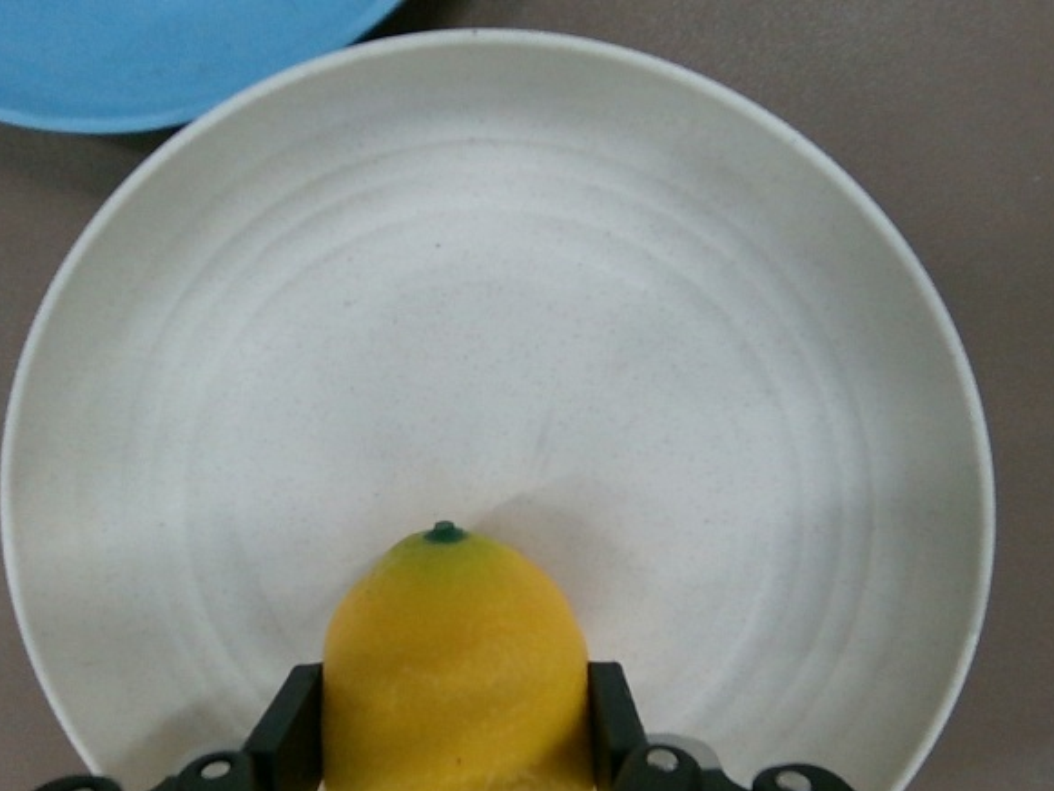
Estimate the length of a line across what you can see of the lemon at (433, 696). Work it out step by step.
Physical size ≈ 5.4 cm
Edges: (322, 696), (586, 696)
Apparent size = 586 − 322 = 264 px
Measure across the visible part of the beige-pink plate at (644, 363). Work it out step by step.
Physical size ≈ 20.6 cm
Edges: (9, 402), (985, 427)
Apparent size = √((985 − 9)² + (427 − 402)²) = 976 px
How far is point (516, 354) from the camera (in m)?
0.171
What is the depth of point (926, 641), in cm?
15.9
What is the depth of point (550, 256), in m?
0.166
